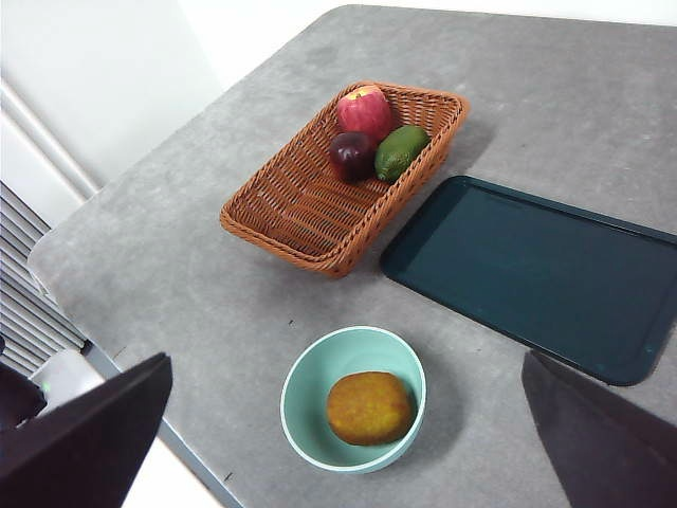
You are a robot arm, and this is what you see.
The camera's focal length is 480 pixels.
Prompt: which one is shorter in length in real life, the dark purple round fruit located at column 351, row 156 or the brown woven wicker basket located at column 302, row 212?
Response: dark purple round fruit

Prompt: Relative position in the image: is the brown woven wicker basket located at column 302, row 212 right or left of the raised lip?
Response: left

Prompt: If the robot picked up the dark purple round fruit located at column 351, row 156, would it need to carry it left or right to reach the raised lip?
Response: right

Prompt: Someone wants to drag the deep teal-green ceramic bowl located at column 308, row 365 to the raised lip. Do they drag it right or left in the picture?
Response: right

